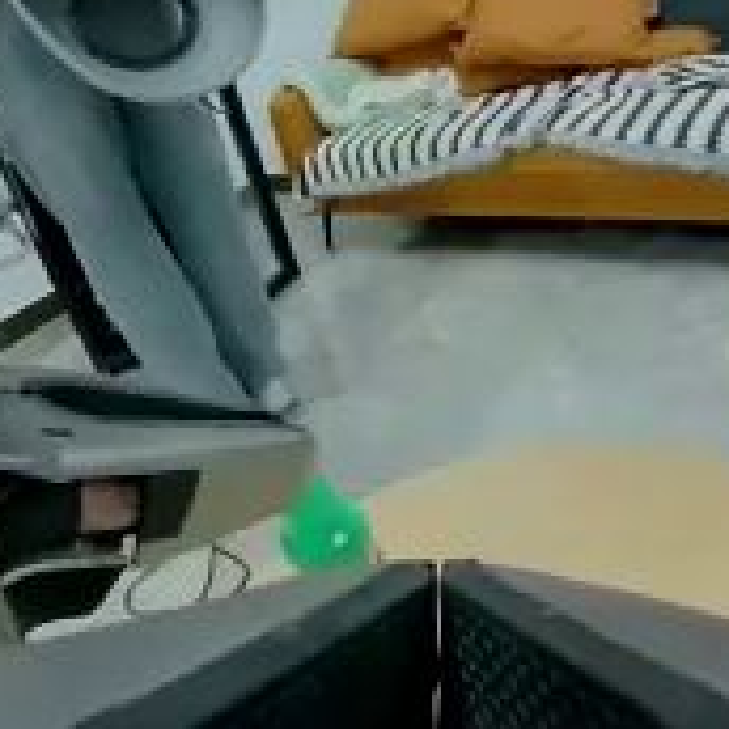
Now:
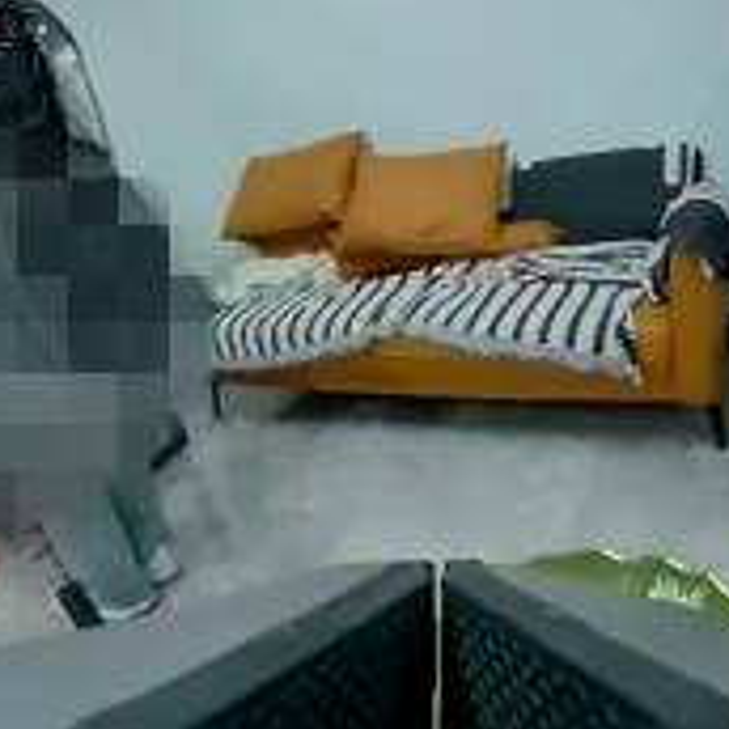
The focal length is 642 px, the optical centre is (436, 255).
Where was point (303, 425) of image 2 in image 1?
[425, 255]
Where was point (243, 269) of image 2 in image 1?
[356, 88]
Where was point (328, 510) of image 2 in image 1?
[456, 344]
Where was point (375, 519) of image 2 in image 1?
[508, 354]
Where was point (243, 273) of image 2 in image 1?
[356, 93]
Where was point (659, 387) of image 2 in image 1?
out of view
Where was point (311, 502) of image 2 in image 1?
[437, 335]
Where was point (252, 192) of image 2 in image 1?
[363, 7]
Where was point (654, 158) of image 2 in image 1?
out of view
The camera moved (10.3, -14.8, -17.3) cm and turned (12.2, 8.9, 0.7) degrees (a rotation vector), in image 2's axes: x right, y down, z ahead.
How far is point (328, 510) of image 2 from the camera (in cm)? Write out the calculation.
Same point in image 1: (456, 344)
Lens distortion: too large to triangulate
Estimated depth ≈ 156.9 cm
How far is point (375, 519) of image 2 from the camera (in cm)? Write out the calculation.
Same point in image 1: (508, 354)
Lens distortion: too large to triangulate
Estimated depth ≈ 150.0 cm
